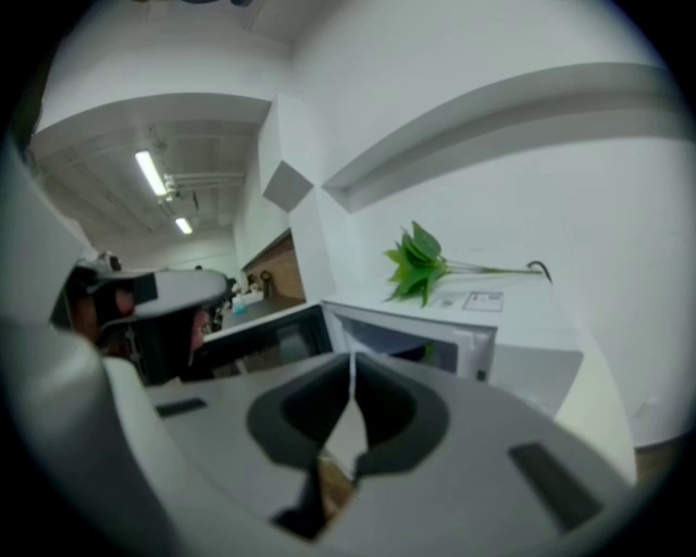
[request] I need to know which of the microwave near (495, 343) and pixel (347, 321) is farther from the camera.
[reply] Pixel (347, 321)
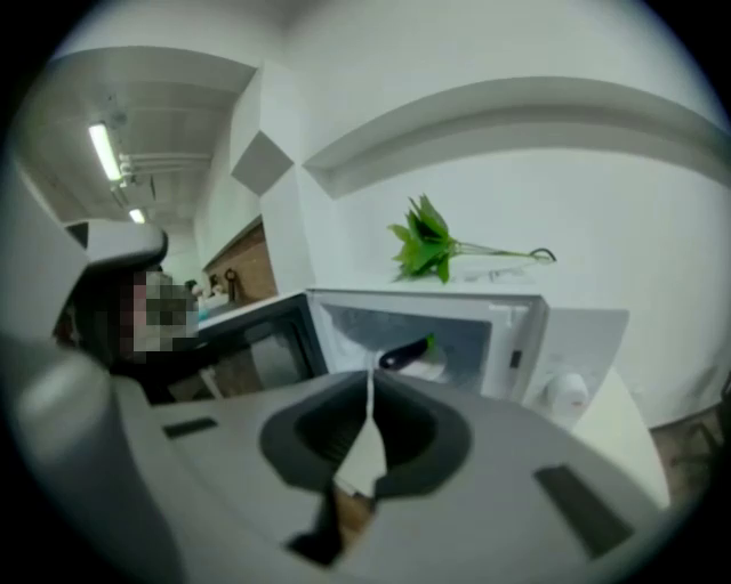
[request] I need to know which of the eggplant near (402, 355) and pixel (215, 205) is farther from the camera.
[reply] Pixel (215, 205)
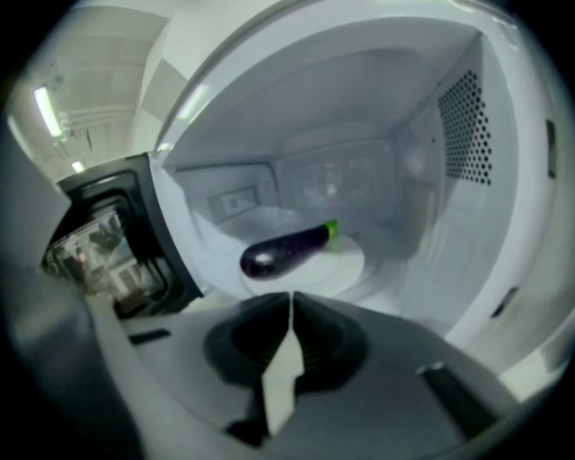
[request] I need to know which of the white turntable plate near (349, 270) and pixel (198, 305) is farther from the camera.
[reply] Pixel (198, 305)
